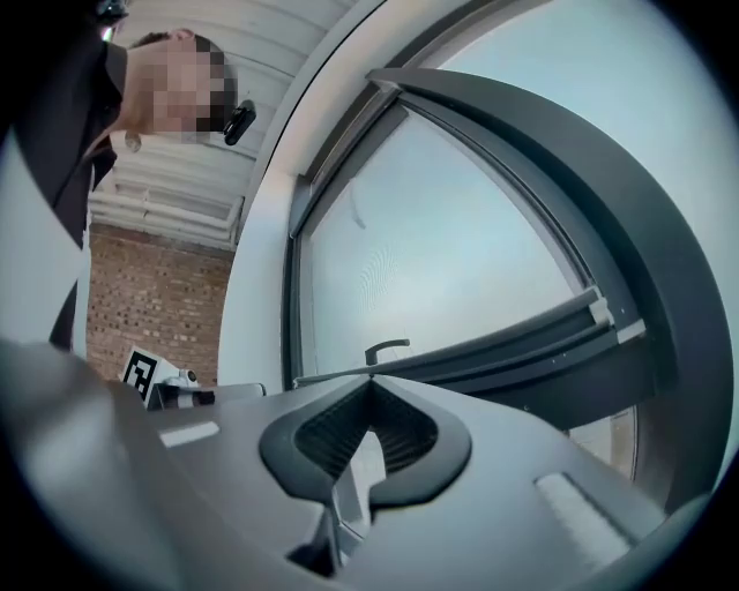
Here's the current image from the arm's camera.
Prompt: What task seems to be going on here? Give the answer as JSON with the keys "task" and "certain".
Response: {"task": "unclear; a gripper is near a window and nothing is plainly being held", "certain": false}

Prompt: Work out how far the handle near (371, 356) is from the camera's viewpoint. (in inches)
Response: 15.3

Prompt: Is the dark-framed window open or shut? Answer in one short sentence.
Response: The window is open, with its sash tilted away from the frame.

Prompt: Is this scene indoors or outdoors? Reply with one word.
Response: Indoors

